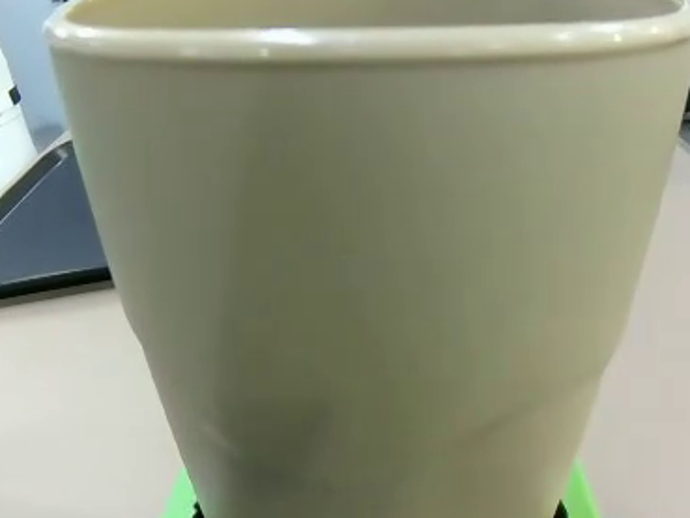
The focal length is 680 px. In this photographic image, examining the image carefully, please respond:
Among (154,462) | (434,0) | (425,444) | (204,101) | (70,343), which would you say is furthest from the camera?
(70,343)

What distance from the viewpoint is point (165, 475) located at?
0.793ft

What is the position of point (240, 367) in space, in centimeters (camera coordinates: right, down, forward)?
(-1.1, 1.1, 6.9)

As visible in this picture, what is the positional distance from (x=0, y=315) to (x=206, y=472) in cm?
35.6

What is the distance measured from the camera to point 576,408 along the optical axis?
81mm

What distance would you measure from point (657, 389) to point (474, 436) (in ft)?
0.630

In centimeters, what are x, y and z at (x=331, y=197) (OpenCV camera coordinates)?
(-0.1, -0.5, 5.4)

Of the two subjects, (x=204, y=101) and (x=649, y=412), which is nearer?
(x=204, y=101)

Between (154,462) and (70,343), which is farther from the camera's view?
(70,343)

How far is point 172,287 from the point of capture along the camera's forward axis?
0.066 meters

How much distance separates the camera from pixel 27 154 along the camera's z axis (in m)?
0.923

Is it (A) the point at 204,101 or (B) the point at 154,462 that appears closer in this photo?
(A) the point at 204,101

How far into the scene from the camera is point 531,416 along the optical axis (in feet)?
0.246

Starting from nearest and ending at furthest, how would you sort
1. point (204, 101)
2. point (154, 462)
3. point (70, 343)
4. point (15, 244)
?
1. point (204, 101)
2. point (154, 462)
3. point (70, 343)
4. point (15, 244)

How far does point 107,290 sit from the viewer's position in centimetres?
38.3

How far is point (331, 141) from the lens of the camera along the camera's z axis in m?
0.051

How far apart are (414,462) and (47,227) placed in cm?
48.8

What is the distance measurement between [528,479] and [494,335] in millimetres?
31

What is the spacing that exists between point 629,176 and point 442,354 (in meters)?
0.025

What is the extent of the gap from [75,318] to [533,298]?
345 mm

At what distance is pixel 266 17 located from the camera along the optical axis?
0.110 m

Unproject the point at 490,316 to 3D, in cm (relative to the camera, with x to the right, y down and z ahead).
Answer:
(1.4, 0.5, 6.3)

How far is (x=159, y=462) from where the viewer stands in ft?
0.816
